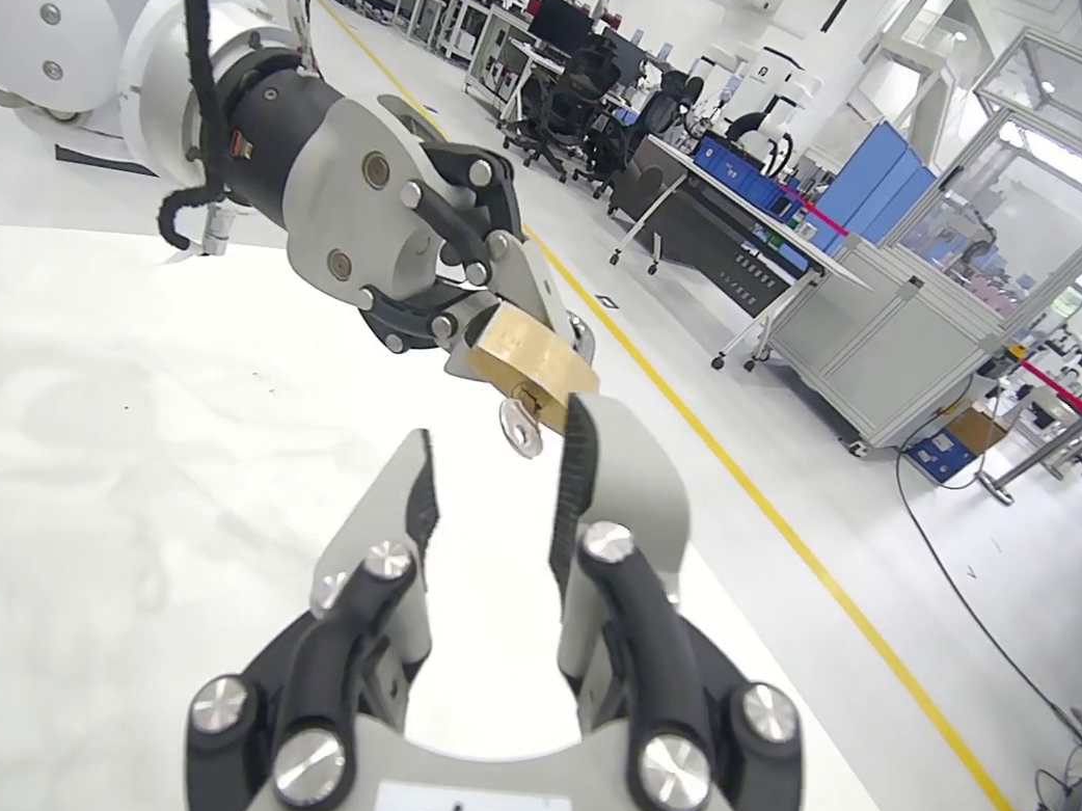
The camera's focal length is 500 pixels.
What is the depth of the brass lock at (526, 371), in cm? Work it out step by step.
Actual span ≈ 2.7 cm
Edge pixels: (506, 397), (556, 335)
Apparent span = √((556 − 506)² + (397 − 335)²) = 80 px
Distance from the camera = focal length × actual span / apparent span = 500 × 2.7 / 80 = 16.9 cm
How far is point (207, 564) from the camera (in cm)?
29.5
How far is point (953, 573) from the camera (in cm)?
216.6
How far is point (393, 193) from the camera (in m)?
0.164
